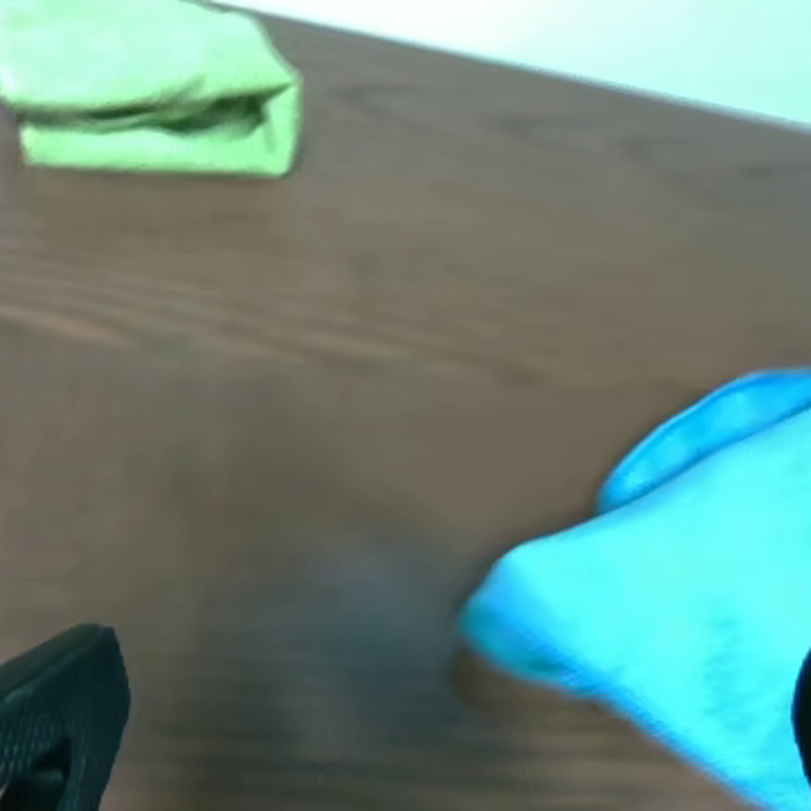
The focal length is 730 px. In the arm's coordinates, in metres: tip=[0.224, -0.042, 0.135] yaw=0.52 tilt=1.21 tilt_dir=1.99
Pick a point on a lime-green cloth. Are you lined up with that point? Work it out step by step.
Lime-green cloth: at (149, 86)
Going straight down, the gripper lands: below the image
Gap right in the image ≈ -0.126 m
Gap up in the image ≈ 0.305 m
Image right, in the arm's axes = (cos(yaw), sin(yaw)) = (cos(0.52), sin(0.52)) = (0.868, 0.497)
Image up, in the arm's axes = (-sin(yaw), cos(yaw)) = (-0.497, 0.868)
Move = gap right × image right + gap up × image up = -0.126 × (0.868, 0.497) + 0.305 × (-0.497, 0.868) = (-0.261, 0.202) m
Target = tip + move = (0.224, -0.042) + (-0.261, 0.202) = (-0.037, 0.160) m
Distance to move = √((-0.261)² + 0.202²) = 0.330 m
Lined up (within 0.02 m)? 0.330 ≥ 0.02, so no
